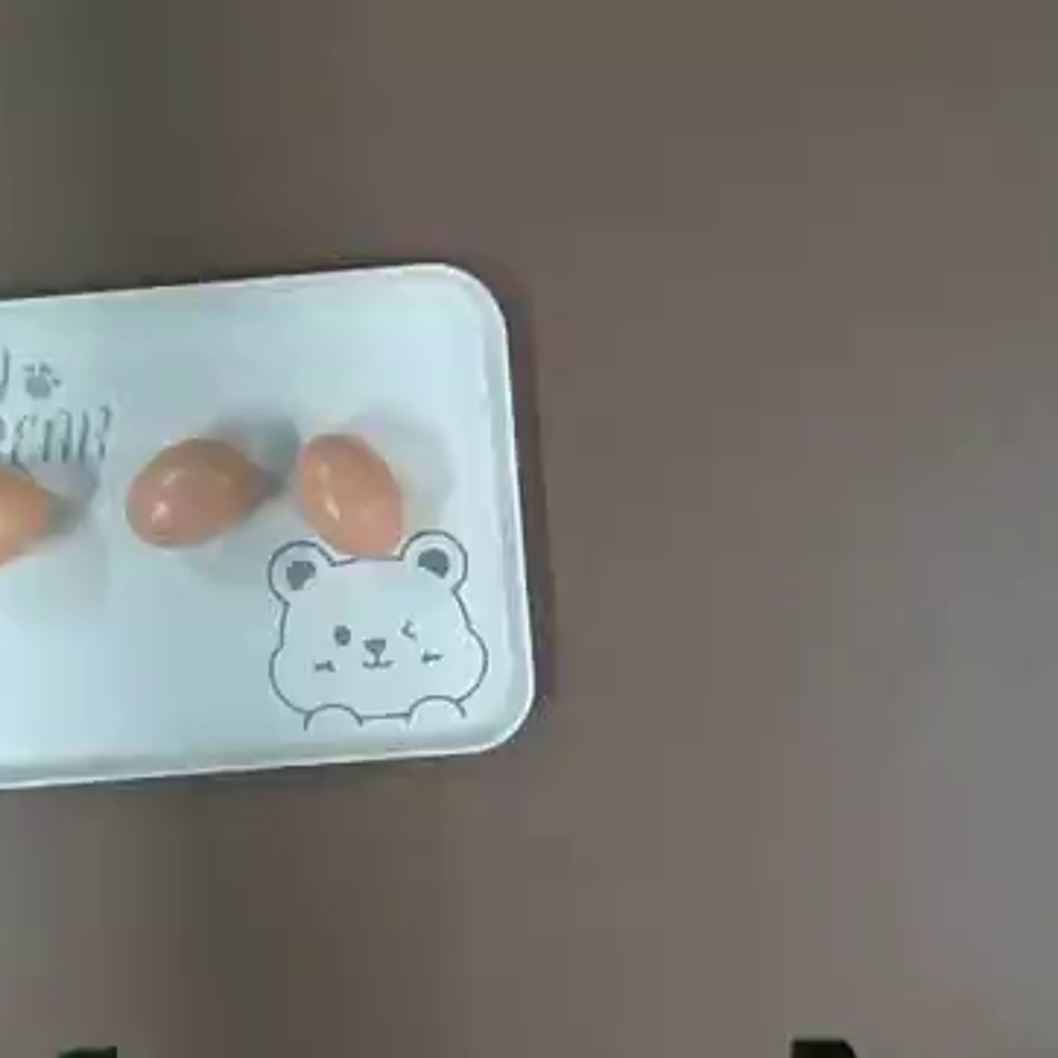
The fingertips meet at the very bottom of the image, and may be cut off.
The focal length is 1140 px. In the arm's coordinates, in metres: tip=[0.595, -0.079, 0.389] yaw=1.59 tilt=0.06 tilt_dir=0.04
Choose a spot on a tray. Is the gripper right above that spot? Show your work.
Tray: at (176, 694)
Spot straight below the gripper: (513, 626)
Gap right in the picture ~ -0.159 m
Gap up in the picture ~ -0.031 m
Picture right, in the arm's axes = (cos(yaw), sin(yaw)) = (cos(1.59), sin(1.59)) = (-0.019, 1.000)
Picture up, in the arm's axes = (-sin(yaw), cos(yaw)) = (-1.000, -0.019)
Move = gap right * picture right + gap up * picture up = -0.159 * (-0.019, 1.000) + (-0.031) * (-1.000, -0.019) = (0.034, -0.158) m
New position = tip + move = (0.595, -0.079) + (0.034, -0.158) = (0.629, -0.237) m
Length of the move = sqrt(0.034**2 + (-0.158)**2) = 0.162 m
Lined up (within 0.02 m)? 0.162 >= 0.02, so no
